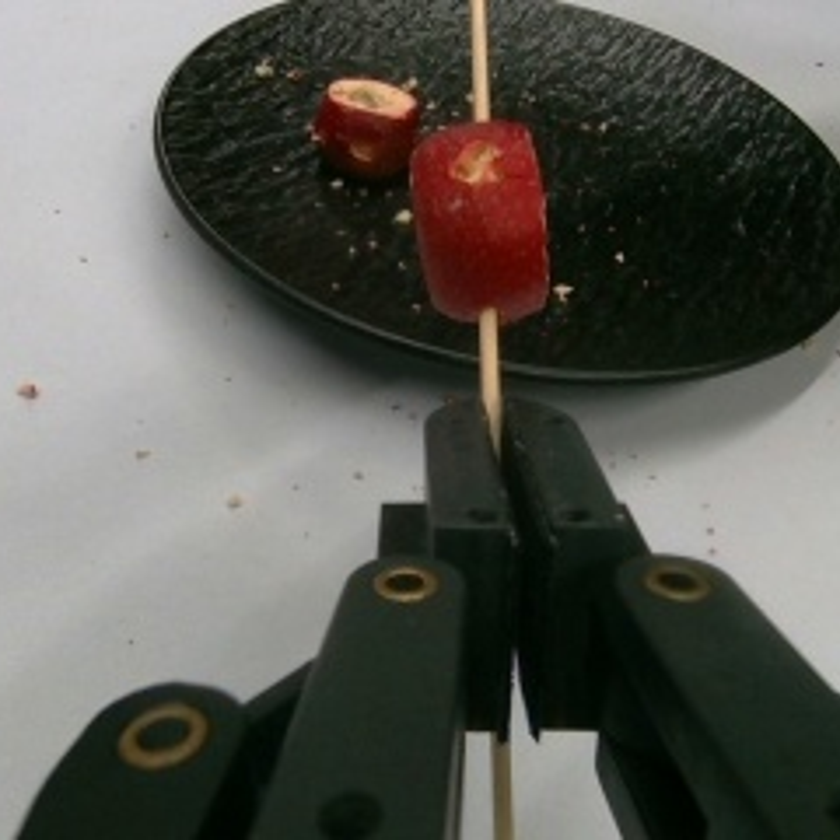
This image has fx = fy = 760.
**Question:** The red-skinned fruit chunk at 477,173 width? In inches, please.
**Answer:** 0.7 inches

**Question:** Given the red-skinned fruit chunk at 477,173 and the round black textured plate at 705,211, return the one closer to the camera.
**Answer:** the red-skinned fruit chunk

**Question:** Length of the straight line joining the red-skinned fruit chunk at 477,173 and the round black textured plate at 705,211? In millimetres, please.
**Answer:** 154 millimetres

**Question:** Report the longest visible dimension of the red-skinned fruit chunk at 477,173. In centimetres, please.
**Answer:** 2.6 centimetres

